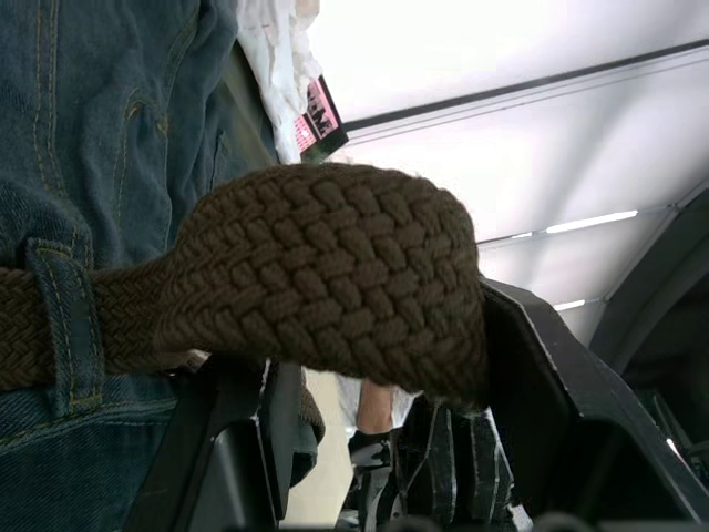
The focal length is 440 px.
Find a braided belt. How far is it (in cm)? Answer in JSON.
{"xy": [322, 278], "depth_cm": 6.4}
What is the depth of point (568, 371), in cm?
6.2
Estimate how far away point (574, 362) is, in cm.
6.4
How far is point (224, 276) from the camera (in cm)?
6.9
